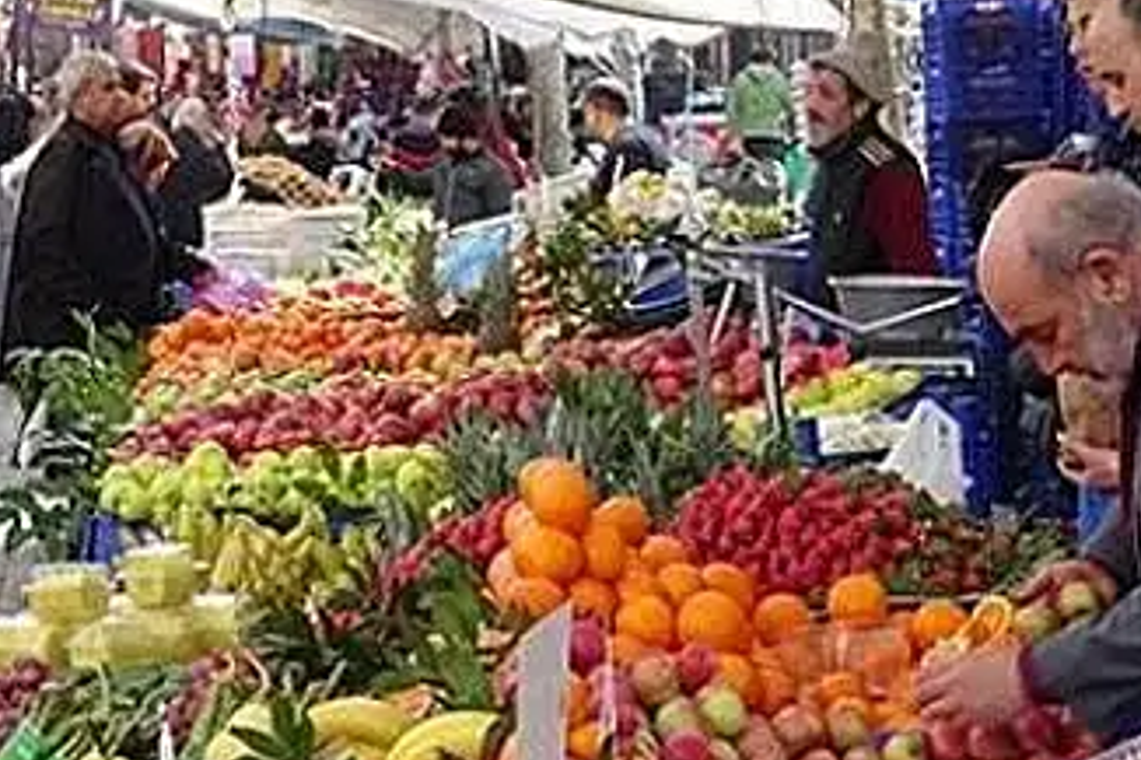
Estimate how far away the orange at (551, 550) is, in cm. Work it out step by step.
Endpoints: (509, 553), (583, 553)
True size ~ 12.6 cm
Apparent size = 583 - 509 = 74 px
Focal length ~ 3310 px
Depth = focal length * true size / apparent size = 3310 * 12.6 / 74 = 563.6 cm
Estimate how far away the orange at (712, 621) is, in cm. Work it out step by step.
Endpoints: (674, 621), (748, 621)
True size ~ 12.1 cm
Apparent size = 748 - 674 = 74 px
Depth = focal length * true size / apparent size = 3310 * 12.1 / 74 = 541.2 cm
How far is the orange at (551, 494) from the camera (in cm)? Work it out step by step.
Endpoints: (517, 494), (596, 494)
True size ~ 13.6 cm
Apparent size = 596 - 517 = 79 px
Depth = focal length * true size / apparent size = 3310 * 13.6 / 79 = 569.8 cm
